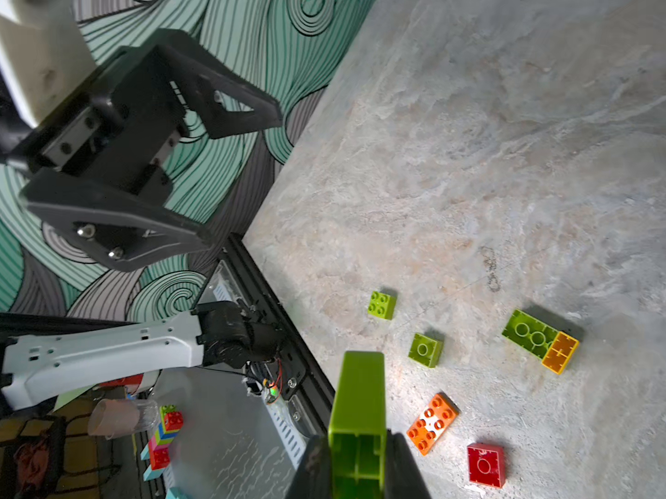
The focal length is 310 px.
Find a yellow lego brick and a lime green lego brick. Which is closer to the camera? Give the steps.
Yellow lego brick: pixel (562, 348), depth: about 30.1 cm
Lime green lego brick: pixel (357, 429), depth: about 8.6 cm
Depths: 8.6 < 30.1
Closer: lime green lego brick
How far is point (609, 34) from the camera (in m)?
0.333
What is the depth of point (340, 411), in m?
0.092
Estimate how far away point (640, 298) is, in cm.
28.4
